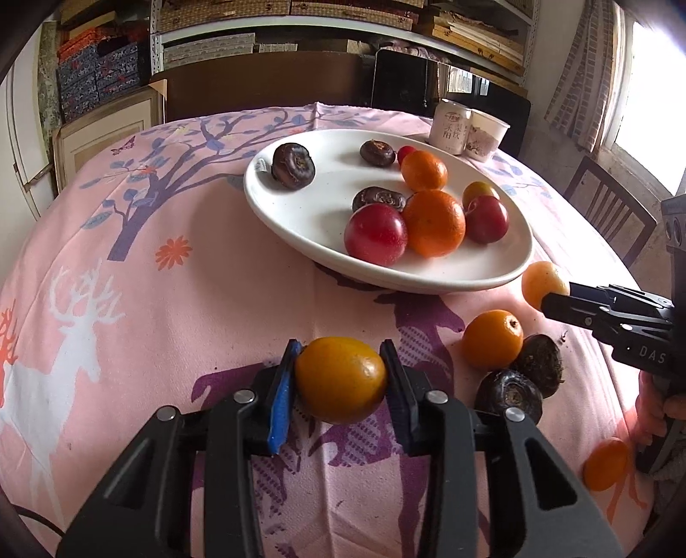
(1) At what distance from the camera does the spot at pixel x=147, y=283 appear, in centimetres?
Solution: 14.8cm
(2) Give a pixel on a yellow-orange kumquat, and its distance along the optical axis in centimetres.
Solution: x=341, y=380, 8.8cm
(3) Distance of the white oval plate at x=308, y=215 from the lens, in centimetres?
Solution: 20.0cm
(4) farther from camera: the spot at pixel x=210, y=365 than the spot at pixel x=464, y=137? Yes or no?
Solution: No
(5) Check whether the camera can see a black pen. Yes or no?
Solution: No
